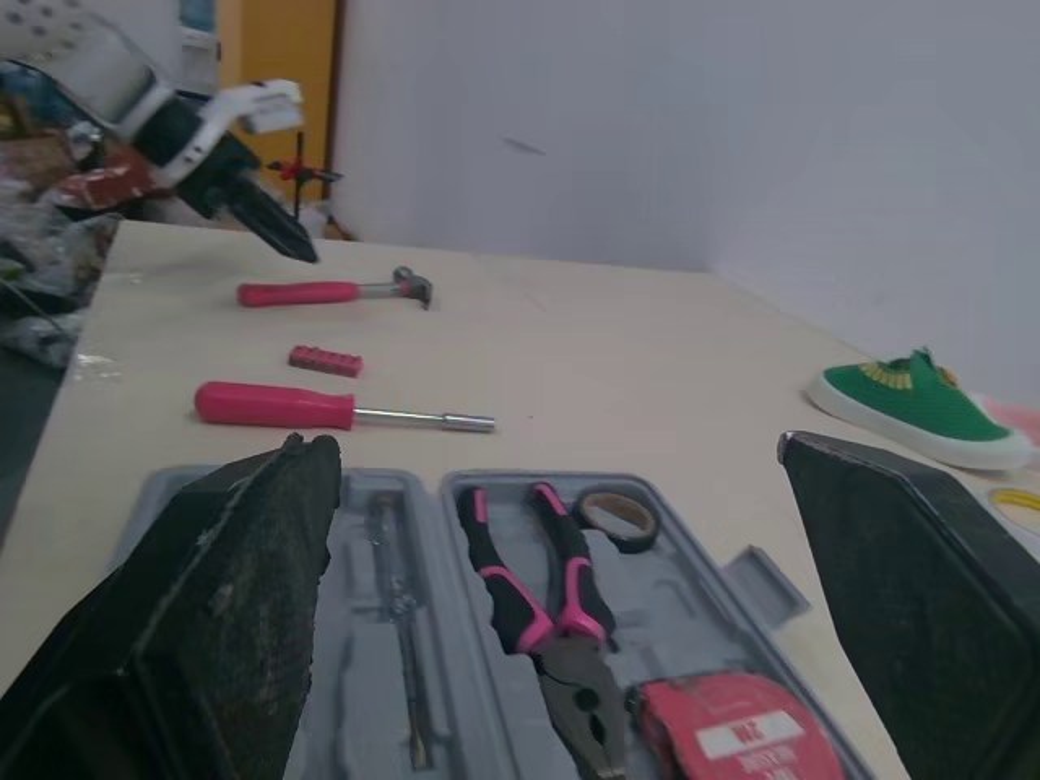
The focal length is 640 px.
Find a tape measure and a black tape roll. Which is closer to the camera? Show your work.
Tape measure: pixel (732, 723), depth ≈ 20.9 cm
Black tape roll: pixel (623, 507), depth ≈ 33.2 cm
Depths: 20.9 < 33.2
Closer to the camera: tape measure
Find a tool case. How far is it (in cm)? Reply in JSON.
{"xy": [691, 616], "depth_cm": 26.6}
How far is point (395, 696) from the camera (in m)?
0.204
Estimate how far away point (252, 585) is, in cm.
6.6
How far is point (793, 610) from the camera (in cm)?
25.8
